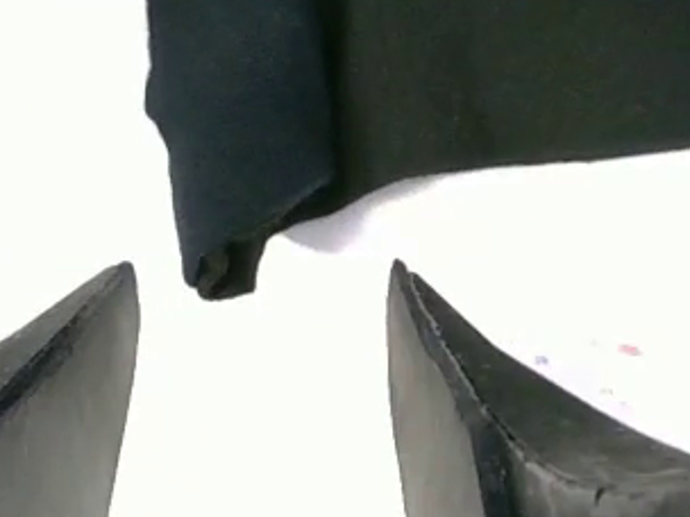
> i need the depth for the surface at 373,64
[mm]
178
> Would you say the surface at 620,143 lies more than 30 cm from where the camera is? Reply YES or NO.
NO
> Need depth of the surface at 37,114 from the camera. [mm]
231
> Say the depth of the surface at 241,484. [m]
0.232
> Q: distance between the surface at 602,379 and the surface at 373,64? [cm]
7.7
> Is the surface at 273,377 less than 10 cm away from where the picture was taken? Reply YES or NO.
NO
